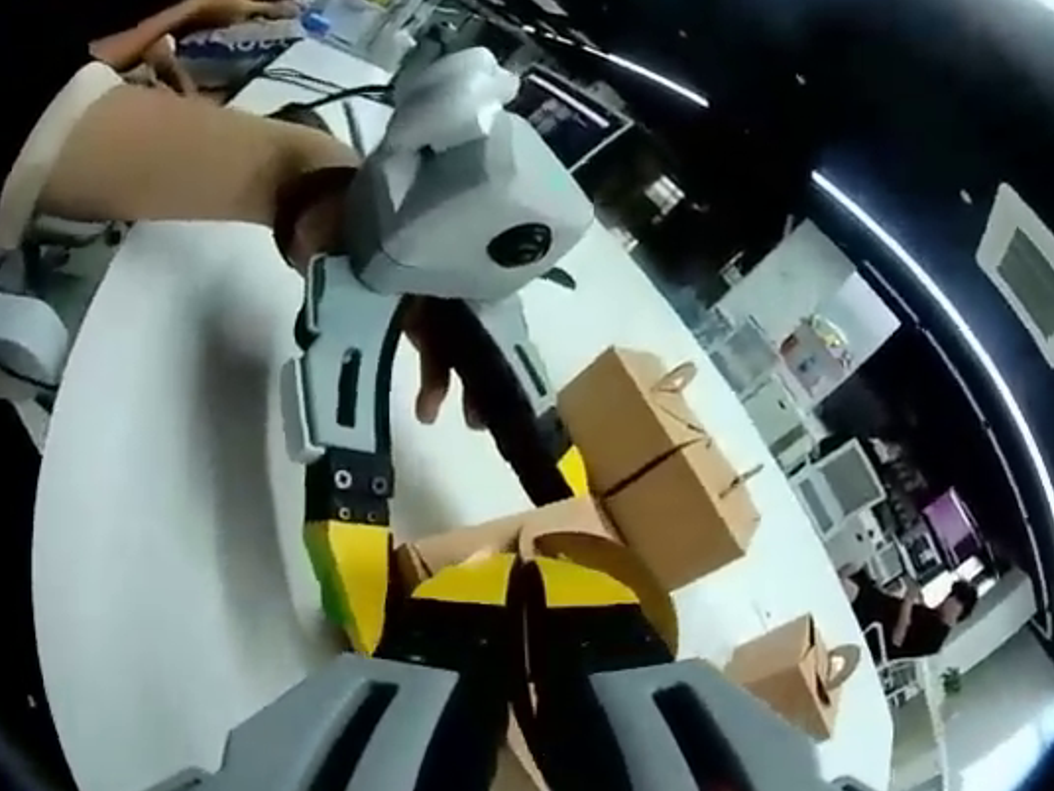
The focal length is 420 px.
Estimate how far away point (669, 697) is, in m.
0.05
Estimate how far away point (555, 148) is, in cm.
59.9
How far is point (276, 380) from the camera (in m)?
0.20
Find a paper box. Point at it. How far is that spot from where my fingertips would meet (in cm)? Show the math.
Where the fingertips would meet: pixel (558, 532), depth ~ 12.8 cm
Paper box: pixel (626, 414), depth ~ 31.7 cm
Ahead = object depth - fingertip depth = 31.7 - 12.8 = 18.9 cm
Right of the fingertips ~ 6.8 cm
Down from the fingertips ~ -1.5 cm
Total distance = sqrt(ahead**2 + right**2 + down**2) = sqrt(18.9**2 + 6.8**2 + (-1.5)**2) = 20.1 cm
